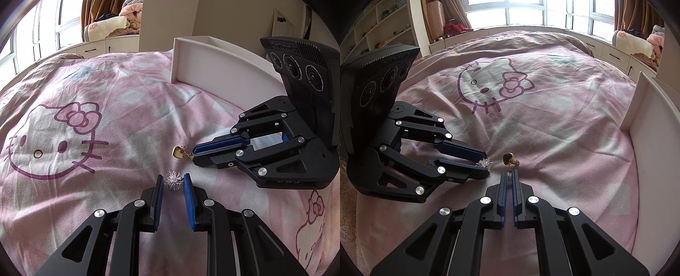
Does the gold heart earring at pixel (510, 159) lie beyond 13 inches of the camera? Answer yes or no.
no
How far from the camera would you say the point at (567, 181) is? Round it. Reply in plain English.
Its depth is about 4 inches.
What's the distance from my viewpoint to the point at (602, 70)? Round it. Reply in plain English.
10 inches.
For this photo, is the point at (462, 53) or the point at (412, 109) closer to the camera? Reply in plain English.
That's the point at (412, 109).
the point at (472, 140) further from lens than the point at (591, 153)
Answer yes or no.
yes
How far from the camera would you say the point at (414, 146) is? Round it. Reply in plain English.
Roughly 6 inches from the viewpoint.
